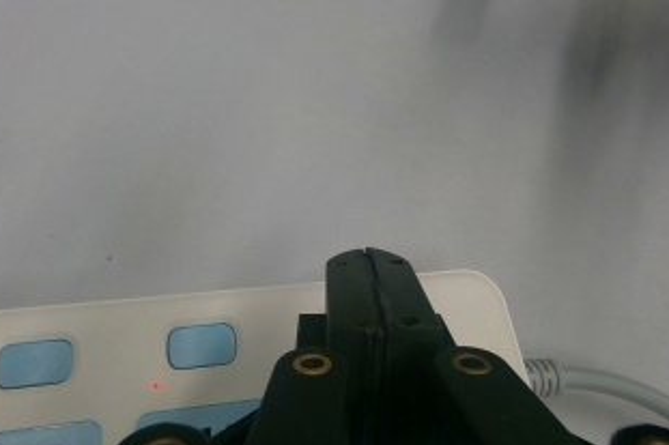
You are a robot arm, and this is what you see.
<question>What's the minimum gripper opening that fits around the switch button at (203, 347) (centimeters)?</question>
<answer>~1.1cm</answer>
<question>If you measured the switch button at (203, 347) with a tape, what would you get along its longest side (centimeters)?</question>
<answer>~1.8cm</answer>
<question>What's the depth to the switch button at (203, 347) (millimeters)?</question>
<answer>~127mm</answer>
